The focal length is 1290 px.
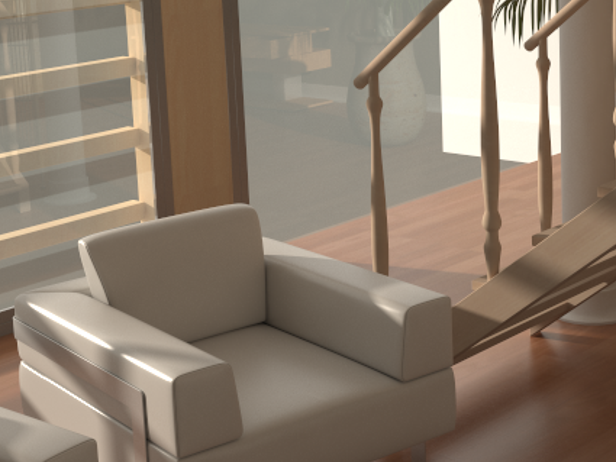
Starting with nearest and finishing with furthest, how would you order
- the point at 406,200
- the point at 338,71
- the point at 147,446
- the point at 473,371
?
the point at 147,446
the point at 473,371
the point at 338,71
the point at 406,200

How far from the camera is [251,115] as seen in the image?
593cm

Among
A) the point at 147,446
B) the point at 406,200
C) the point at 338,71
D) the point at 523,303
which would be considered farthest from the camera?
the point at 406,200

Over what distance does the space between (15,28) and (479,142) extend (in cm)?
320

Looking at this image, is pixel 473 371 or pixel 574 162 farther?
pixel 574 162

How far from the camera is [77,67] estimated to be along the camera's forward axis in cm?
514

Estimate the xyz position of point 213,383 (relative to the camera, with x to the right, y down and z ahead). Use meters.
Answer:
(-0.22, 0.36, 3.08)

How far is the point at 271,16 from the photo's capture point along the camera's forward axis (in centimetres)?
593

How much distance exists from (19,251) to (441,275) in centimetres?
180

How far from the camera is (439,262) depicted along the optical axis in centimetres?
579

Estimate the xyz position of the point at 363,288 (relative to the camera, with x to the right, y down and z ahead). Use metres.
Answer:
(0.15, 0.16, 3.59)

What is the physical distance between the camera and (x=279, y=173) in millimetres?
6125

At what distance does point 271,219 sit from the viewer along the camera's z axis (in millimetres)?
6138

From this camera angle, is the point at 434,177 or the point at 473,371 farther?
the point at 434,177

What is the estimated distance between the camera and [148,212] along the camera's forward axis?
5.54 m

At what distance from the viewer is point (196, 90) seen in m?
5.64

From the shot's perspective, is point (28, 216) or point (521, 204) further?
point (521, 204)

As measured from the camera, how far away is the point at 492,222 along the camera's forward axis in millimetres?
3690

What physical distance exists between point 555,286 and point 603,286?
3.47 feet

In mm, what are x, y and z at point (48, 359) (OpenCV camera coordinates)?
(-716, 354, 3566)

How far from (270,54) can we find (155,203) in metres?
0.94

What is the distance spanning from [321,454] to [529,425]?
1011mm

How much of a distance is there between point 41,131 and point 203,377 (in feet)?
7.50
